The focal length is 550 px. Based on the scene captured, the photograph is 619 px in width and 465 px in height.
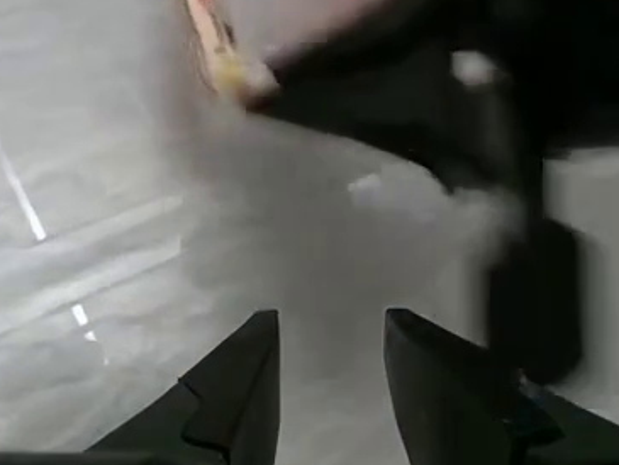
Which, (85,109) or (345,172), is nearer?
(85,109)

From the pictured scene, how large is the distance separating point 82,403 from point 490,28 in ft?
0.58

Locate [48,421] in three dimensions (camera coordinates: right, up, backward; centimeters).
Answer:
(-9.2, -6.7, -18.7)

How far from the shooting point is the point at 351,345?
24.6cm

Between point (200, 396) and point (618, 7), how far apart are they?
146 millimetres

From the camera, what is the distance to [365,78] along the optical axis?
0.19 meters

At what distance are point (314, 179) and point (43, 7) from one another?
0.445 feet

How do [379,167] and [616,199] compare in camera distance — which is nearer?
[379,167]

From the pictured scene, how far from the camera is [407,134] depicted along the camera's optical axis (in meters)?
0.18

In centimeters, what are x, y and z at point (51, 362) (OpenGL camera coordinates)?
(-9.3, -4.7, -19.1)

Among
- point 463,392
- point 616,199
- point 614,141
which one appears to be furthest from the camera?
point 616,199

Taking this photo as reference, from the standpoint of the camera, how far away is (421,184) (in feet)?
0.94

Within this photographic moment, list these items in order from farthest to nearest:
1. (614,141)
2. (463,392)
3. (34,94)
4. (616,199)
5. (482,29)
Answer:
(616,199) > (34,94) > (614,141) > (482,29) > (463,392)

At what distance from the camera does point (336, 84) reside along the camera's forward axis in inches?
7.66

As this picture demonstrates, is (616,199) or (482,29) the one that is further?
(616,199)

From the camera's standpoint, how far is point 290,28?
273 millimetres

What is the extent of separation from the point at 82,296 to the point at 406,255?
0.492 ft

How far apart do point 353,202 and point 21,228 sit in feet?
0.48

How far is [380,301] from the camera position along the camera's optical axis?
25.8 cm

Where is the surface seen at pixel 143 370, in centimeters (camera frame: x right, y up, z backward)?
(-6.3, -5.3, -20.5)

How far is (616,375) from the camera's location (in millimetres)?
314

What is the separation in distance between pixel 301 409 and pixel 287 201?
9.1 centimetres

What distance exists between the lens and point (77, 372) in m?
0.19
